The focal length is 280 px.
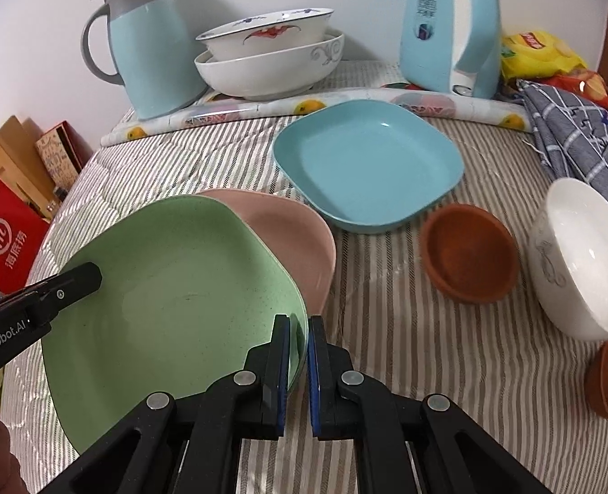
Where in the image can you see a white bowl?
(586, 257)

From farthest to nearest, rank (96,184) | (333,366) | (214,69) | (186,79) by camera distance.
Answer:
(186,79)
(96,184)
(214,69)
(333,366)

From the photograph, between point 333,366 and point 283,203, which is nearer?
point 333,366

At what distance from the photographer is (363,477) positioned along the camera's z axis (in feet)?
0.141

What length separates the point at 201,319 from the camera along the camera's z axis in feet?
0.502

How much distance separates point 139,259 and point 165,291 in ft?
0.091

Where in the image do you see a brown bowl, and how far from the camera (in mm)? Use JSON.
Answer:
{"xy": [469, 252], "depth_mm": 171}

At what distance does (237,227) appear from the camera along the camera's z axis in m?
0.147

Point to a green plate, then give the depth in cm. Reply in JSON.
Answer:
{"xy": [166, 298], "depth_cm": 15.8}

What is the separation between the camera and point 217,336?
5.79 inches

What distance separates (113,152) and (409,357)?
0.446 metres

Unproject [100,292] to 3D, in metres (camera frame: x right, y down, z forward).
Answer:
(-0.133, 0.029, 0.145)

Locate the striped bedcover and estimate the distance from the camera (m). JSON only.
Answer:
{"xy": [406, 352], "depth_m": 0.153}

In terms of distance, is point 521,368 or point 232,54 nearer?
point 521,368

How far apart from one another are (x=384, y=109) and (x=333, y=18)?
244mm

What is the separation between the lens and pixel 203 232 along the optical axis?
0.526ft

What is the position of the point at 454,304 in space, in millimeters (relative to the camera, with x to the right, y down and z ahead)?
(100, 38, 164)

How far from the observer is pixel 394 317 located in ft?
0.544

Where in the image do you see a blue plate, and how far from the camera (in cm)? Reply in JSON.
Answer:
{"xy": [367, 162], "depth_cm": 23.2}

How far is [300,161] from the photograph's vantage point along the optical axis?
0.781 feet

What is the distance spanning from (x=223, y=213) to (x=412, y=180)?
0.154m

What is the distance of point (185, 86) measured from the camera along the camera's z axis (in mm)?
336
